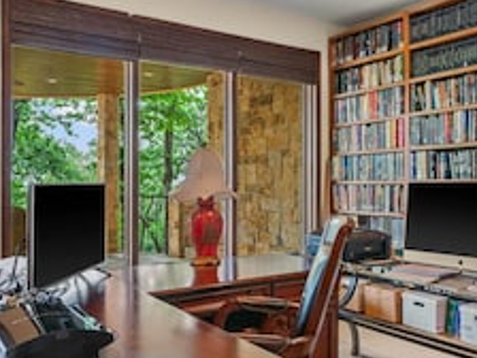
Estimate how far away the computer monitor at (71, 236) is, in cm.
179.6
